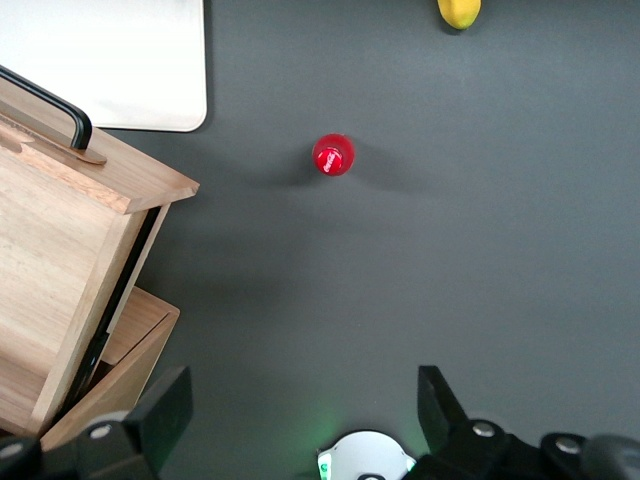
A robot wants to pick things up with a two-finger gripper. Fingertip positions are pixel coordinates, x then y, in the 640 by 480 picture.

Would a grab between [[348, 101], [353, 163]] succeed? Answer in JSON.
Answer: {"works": false, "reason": "slips"}

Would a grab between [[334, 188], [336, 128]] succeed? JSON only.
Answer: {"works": true}

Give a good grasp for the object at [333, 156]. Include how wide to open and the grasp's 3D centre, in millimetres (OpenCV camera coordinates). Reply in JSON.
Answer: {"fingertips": [[326, 185], [336, 130]], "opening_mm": 65, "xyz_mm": [8, -97, 455]}

